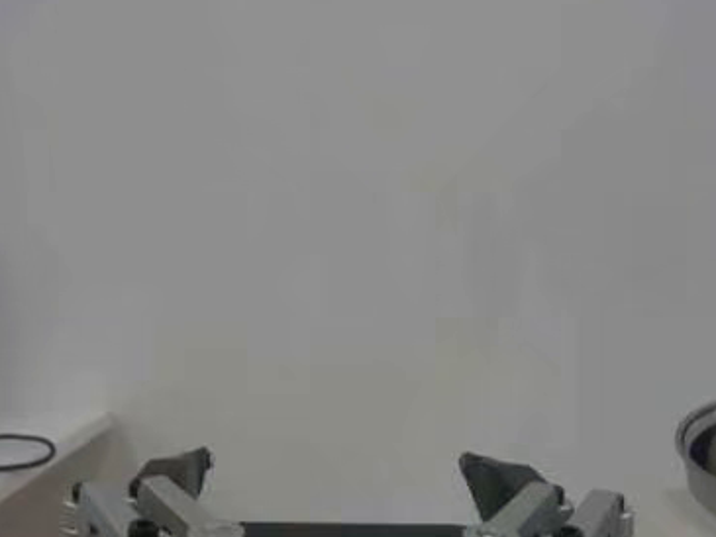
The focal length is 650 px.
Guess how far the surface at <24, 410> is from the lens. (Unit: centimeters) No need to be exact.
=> About 68cm.
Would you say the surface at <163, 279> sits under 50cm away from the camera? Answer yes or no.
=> No.
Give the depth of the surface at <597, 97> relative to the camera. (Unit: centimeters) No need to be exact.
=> About 62cm.
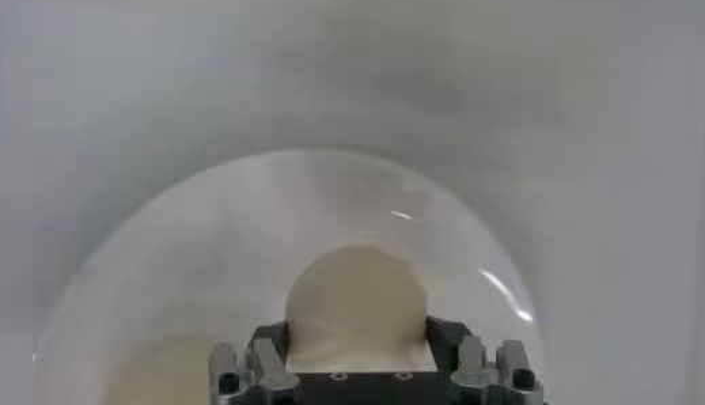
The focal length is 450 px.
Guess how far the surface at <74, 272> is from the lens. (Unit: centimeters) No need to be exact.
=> About 24cm.
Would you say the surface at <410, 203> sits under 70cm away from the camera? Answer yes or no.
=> Yes.
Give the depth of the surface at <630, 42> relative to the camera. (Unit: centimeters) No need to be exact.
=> About 35cm.
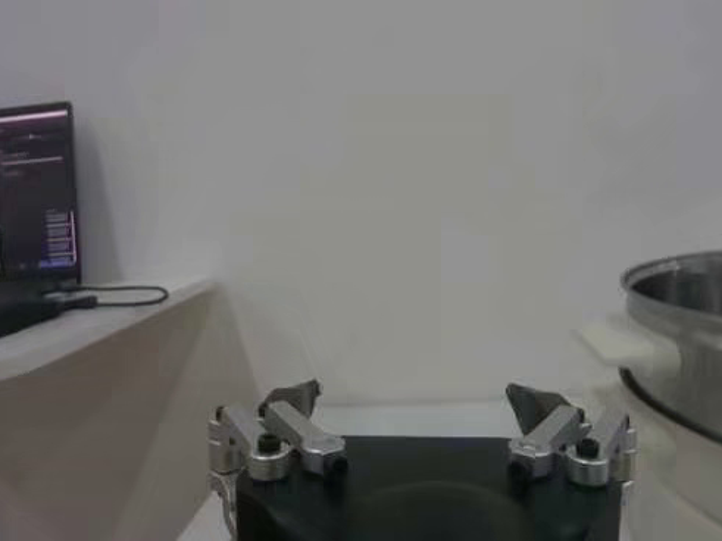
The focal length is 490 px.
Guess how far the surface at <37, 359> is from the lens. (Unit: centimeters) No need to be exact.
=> About 41cm.
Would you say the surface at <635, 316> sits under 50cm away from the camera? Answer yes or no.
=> Yes.
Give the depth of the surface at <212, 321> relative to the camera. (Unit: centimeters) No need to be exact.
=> About 73cm.
